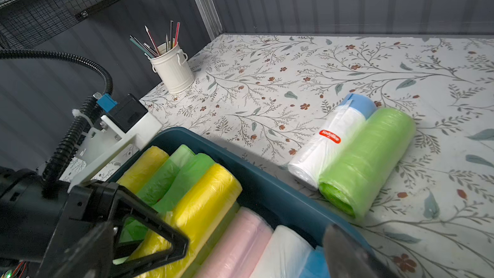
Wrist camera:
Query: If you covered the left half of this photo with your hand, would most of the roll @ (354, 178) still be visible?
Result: yes
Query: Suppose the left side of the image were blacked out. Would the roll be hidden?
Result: no
